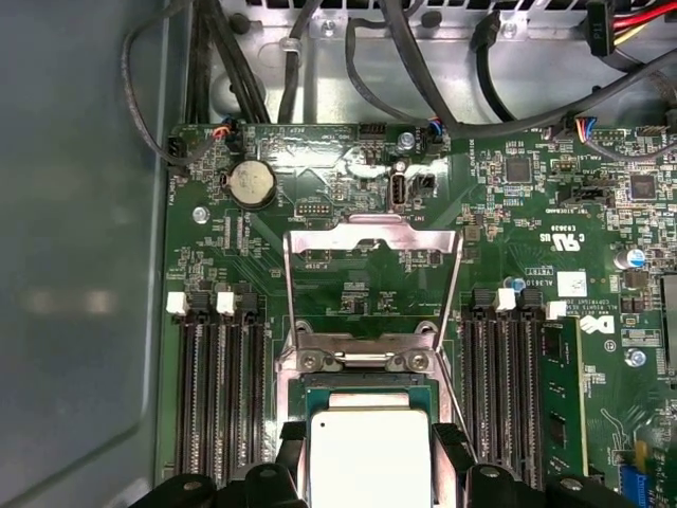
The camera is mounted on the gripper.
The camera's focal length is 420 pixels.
sensor-to-coin battery distance ... 18.6 cm.
width of the coin battery in scene ... 2.1 cm.
3D dist the coin battery @ (x=252, y=183) to the cpu cover @ (x=372, y=228) ... 7.3 cm.
the cpu cover depth ... 13.9 cm.
